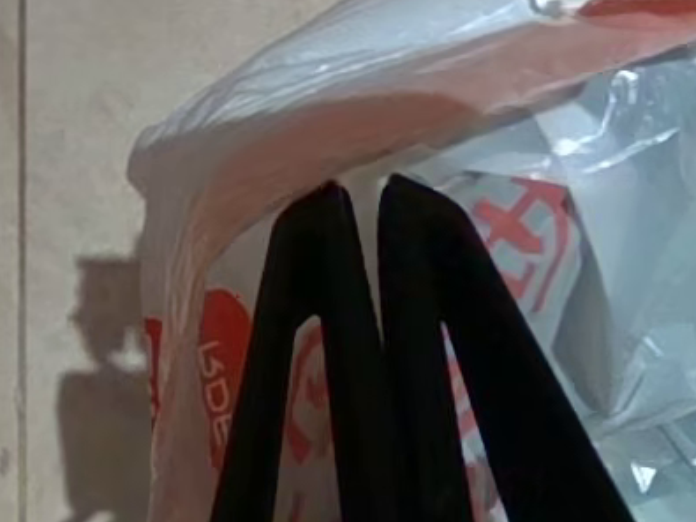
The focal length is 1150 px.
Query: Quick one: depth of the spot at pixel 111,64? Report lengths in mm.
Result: ~481 millimeters.
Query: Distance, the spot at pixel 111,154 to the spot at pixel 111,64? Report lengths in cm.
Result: ~3.8 centimeters.
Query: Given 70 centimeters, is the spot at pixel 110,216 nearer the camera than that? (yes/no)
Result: Yes.
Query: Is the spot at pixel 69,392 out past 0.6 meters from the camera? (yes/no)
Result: No.
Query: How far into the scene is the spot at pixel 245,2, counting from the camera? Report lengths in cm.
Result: ~48.2 centimeters.
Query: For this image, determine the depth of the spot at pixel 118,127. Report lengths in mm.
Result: ~481 millimeters.
